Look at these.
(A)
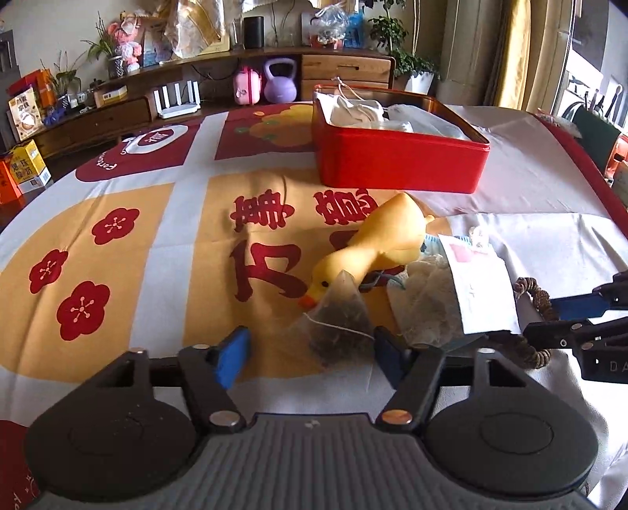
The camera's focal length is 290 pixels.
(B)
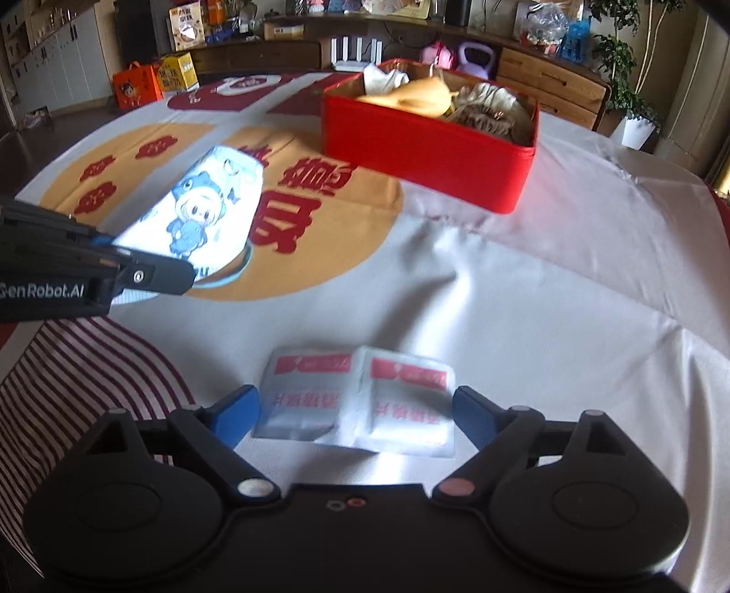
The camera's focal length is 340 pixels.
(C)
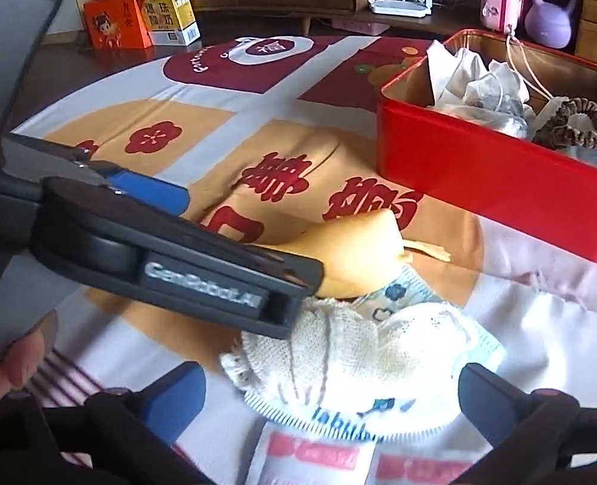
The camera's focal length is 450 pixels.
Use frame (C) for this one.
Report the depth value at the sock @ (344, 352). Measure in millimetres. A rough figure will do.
Approx. 173 millimetres

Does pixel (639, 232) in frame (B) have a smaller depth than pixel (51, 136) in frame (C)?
Yes

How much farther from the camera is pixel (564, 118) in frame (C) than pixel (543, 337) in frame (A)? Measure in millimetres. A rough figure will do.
130 millimetres

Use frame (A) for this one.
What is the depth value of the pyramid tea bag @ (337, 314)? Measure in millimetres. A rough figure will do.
Approx. 145 millimetres

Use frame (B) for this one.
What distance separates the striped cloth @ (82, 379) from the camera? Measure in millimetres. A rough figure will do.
Approx. 154 millimetres

